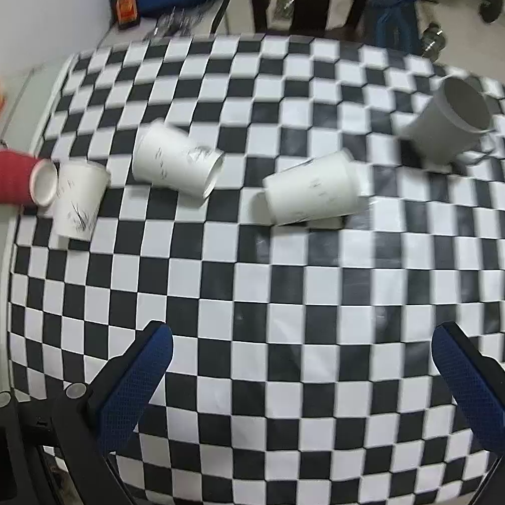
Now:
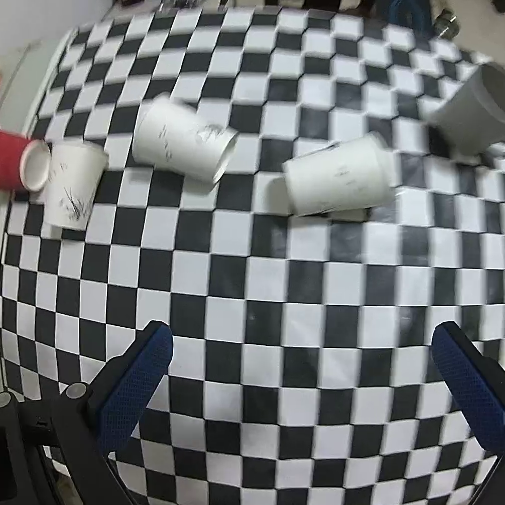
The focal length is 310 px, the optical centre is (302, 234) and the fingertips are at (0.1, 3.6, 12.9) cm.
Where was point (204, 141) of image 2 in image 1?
[194, 161]
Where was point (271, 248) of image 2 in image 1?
[256, 255]
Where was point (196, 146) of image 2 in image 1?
[187, 165]
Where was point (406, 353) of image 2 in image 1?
[383, 349]
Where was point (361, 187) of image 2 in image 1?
[332, 198]
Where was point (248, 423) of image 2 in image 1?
[238, 415]
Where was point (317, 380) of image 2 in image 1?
[300, 374]
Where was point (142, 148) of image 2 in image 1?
[141, 168]
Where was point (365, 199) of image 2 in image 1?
[336, 208]
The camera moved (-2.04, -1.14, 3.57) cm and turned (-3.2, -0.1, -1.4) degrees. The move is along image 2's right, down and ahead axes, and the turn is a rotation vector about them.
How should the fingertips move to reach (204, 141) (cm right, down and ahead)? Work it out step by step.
Match in image 1: (194, 161)
Lens distortion: small
Without the rotation = (194, 161) rotated by (3.2, 0.1, 1.4) degrees = (195, 140)
Parallax in x = 195 - 204 = -9 px, too small to triangulate
Depth by eye ≈ 26.6 cm
Right of the camera ≈ -9.0 cm
Down from the camera ≈ -8.6 cm
From the fingertips = (right, down, depth) - fingertips = (-9.0, -8.6, 26.6) - (0.1, 3.6, 12.9) = (-9.1, -12.2, 13.7) cm
Between the fingers? no
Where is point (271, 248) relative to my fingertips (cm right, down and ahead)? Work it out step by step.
Match in image 1: (256, 255)
Lens distortion: small
Without the rotation = (256, 255) rotated by (3.2, 0.1, 1.4) degrees = (256, 237)
Parallax in x = 256 - 271 = -15 px
Pixels from centre = 256 - 302 = -46 px
Depth = (focal length * move right - pixels from centre * move ahead) / parallax = (310 * (-2.04) - (-46) * 3.57) / (-15) = (-632.4 - (-164.22)) / (-15) = -468.18 / (-15) = 31.2 cm
Right of the camera = (x - centre x) * depth / focal length = (271 - 302) * 31.2 / 310 = -3.1 cm
Down from the camera = (y - centre y) * depth / focal length = (248 - 234) * 31.2 / 310 = 1.4 cm
From the fingertips = (right, down, depth) - fingertips = (-3.1, 1.4, 31.2) - (0.1, 3.6, 12.9) = (-3.2, -2.2, 18.3) cm
Between the fingers? no
